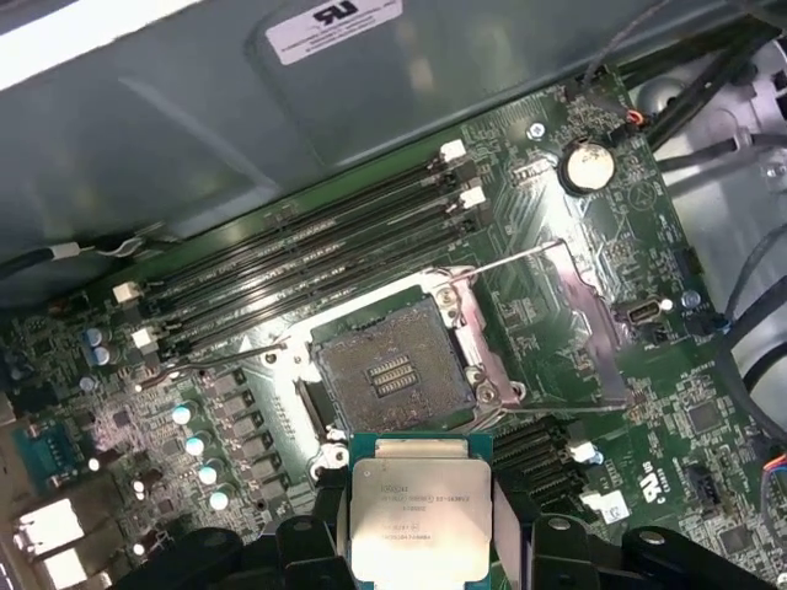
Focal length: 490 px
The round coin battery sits 209 mm from the camera.
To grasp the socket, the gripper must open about 57 mm.
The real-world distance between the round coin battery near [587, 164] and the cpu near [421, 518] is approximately 159 mm.
